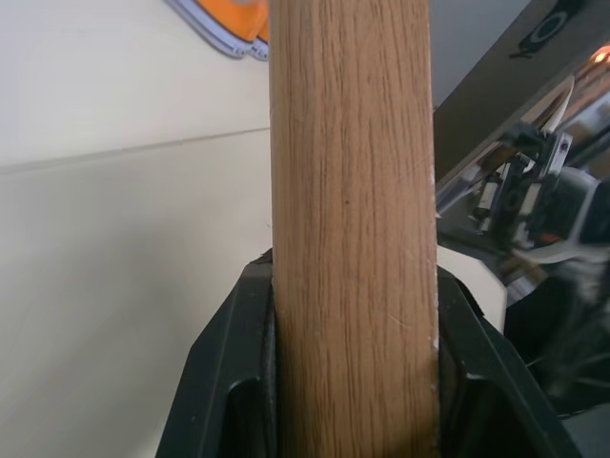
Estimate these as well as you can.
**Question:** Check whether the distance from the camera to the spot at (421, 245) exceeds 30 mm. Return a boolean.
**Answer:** true

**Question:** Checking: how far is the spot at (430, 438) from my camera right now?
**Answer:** 62 mm

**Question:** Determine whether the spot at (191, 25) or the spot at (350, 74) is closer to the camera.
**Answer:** the spot at (350, 74)

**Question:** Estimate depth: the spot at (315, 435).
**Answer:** 64 mm

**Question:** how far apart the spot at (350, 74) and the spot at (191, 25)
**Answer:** 509 mm

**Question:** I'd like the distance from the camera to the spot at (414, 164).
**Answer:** 68 mm

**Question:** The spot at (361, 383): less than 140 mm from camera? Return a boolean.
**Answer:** true

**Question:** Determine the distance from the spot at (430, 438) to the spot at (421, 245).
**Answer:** 32 mm

